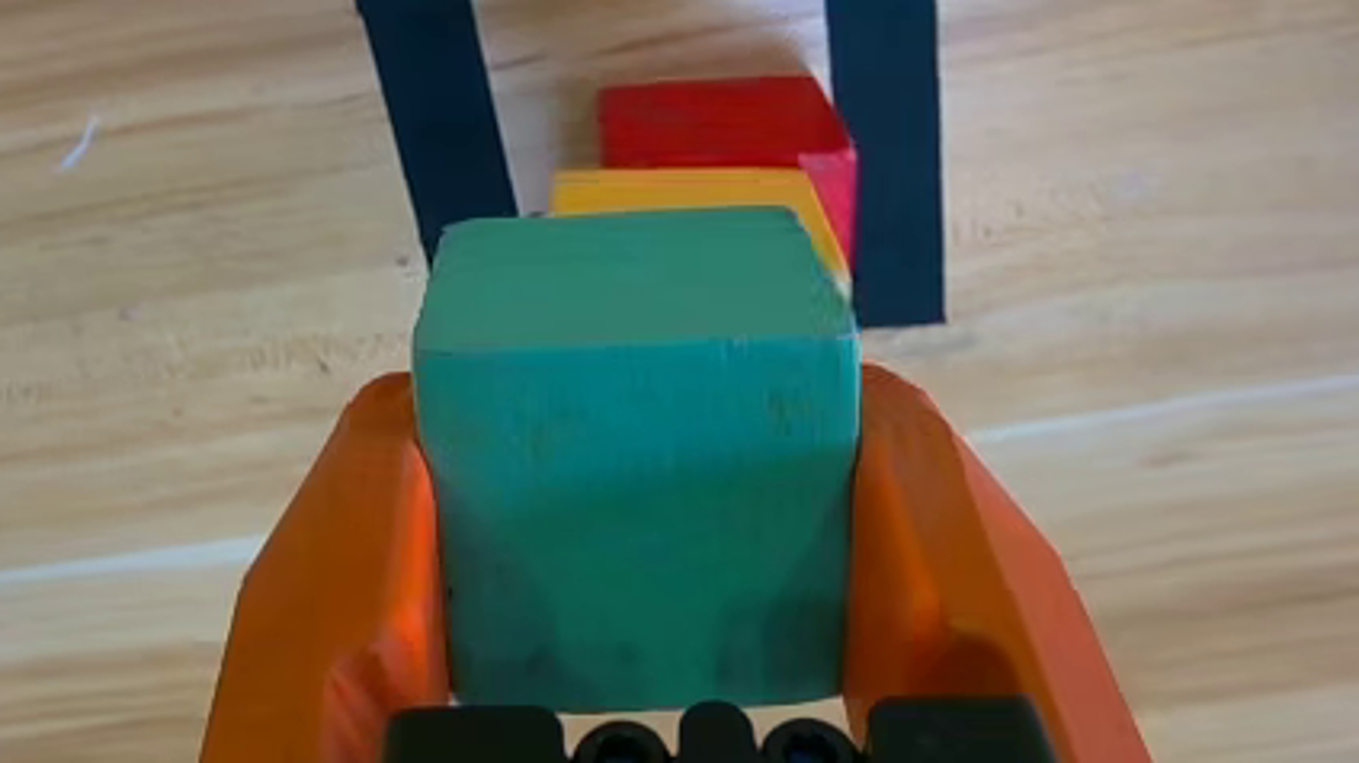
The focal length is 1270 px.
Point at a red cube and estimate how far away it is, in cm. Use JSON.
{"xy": [722, 126], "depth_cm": 21.2}
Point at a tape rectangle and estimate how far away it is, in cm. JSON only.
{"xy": [431, 46], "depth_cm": 23.0}
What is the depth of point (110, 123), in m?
0.237
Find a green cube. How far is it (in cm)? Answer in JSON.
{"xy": [636, 447], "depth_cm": 11.3}
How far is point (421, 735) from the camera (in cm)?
7.8
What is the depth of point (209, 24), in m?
0.227
